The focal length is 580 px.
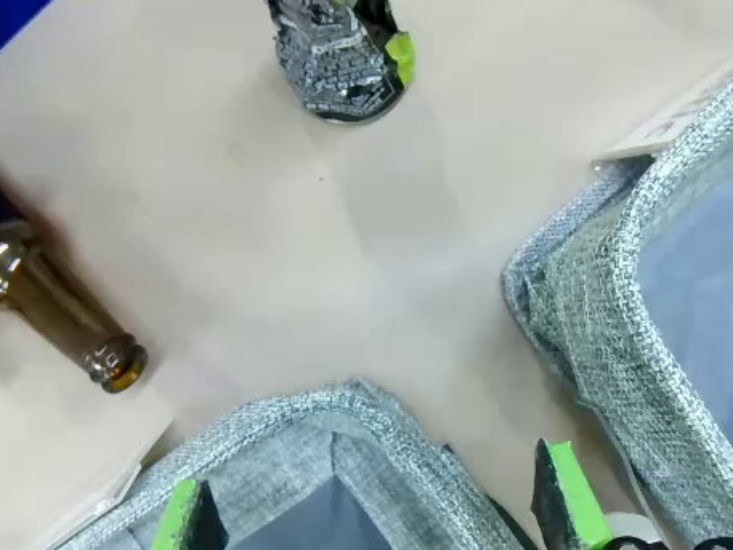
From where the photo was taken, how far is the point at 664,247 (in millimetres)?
235

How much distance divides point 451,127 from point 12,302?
0.724ft

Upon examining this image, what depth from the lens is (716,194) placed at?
0.774ft

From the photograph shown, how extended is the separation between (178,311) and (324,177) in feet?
0.307

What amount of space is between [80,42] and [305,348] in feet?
0.763

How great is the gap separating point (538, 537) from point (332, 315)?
13.5 centimetres

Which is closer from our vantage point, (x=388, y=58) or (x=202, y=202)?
(x=388, y=58)

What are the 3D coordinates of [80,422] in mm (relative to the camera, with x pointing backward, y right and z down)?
(-262, -144, 73)

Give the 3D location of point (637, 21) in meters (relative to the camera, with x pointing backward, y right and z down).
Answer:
(-0.262, 0.142, -0.135)

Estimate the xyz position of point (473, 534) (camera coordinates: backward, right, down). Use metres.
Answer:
(-0.163, 0.033, 0.079)

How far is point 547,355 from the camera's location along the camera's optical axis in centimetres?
23.4

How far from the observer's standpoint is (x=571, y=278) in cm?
17.0

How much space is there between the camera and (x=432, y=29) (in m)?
0.274

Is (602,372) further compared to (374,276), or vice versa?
(374,276)

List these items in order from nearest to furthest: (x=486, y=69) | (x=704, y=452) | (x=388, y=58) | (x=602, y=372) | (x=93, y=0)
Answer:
(x=704, y=452) < (x=602, y=372) < (x=388, y=58) < (x=486, y=69) < (x=93, y=0)

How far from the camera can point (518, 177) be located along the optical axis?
25.6 centimetres

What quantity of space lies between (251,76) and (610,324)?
0.219 m

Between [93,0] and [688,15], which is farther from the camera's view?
[93,0]

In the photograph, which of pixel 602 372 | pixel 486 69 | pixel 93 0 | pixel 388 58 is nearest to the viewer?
pixel 602 372

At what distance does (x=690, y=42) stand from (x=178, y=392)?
0.314 m

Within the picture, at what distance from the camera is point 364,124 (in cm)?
26.9

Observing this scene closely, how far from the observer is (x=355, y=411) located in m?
0.176

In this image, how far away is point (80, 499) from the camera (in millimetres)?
255
